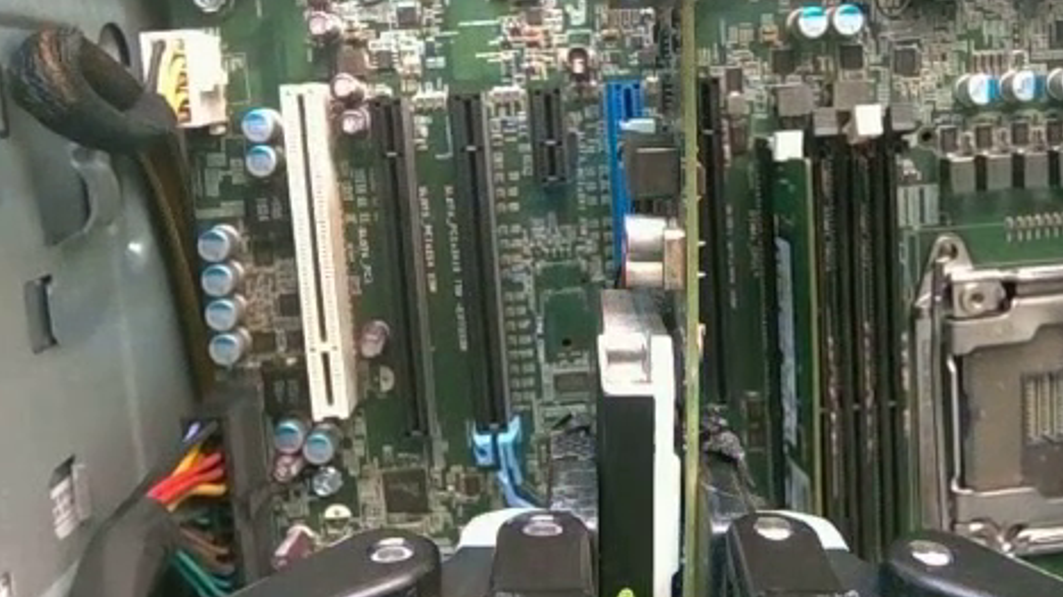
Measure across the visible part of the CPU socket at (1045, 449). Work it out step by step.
Physical size: about 8.4 cm
Edges: (1043, 266), (1047, 551)
Size in the image = sqrt((1047 - 1043)^2 + (551 - 266)^2) = 285 px
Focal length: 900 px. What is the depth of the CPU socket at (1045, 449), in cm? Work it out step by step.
Distance from the camera = focal length * physical size / size in the image = 900 * 8.4 / 285 = 26.5 cm
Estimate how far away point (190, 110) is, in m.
0.211
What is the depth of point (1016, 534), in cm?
25.5
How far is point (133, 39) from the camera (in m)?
0.223
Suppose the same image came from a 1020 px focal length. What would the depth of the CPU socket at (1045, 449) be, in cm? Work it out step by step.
Distance from the camera = focal length * physical size / size in the image = 1020 * 8.4 / 285 = 30.1 cm
